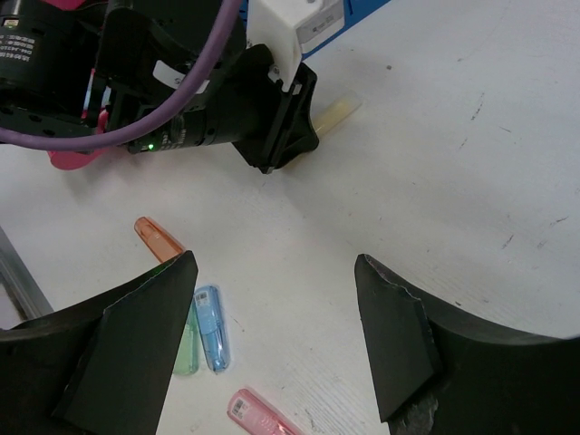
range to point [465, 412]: 2.5 inches
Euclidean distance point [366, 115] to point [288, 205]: 5.2 inches
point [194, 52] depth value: 7.1 inches
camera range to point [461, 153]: 13.4 inches
